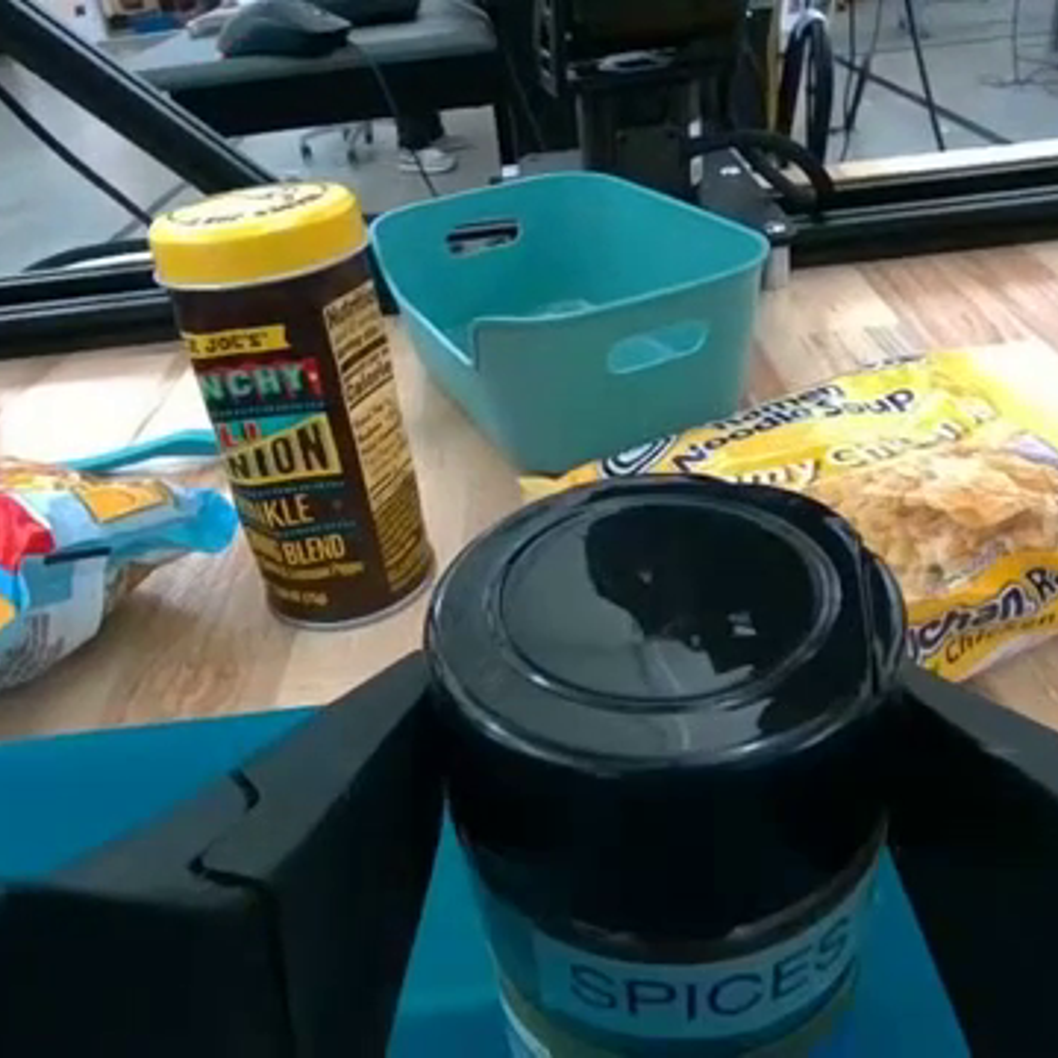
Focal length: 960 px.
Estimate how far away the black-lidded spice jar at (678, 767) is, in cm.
8.3
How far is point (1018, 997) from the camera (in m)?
0.076
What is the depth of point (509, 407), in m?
0.296
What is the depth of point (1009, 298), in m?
0.402
